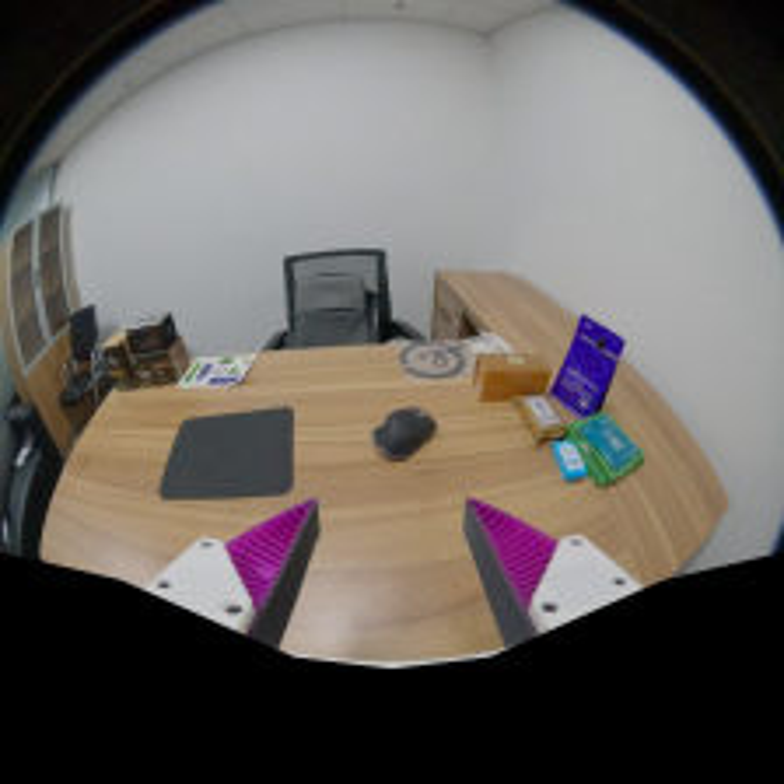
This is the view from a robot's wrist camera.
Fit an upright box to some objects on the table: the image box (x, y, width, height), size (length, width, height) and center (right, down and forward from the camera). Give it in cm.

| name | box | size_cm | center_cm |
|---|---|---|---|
| small blue packet | [553, 441, 35, 39] | [7.6, 4.6, 2.3] | [30.7, 12.1, 45.7] |
| black computer mouse | [374, 406, 64, 52] | [10.9, 7.0, 4.5] | [2.5, 6.9, 50.3] |

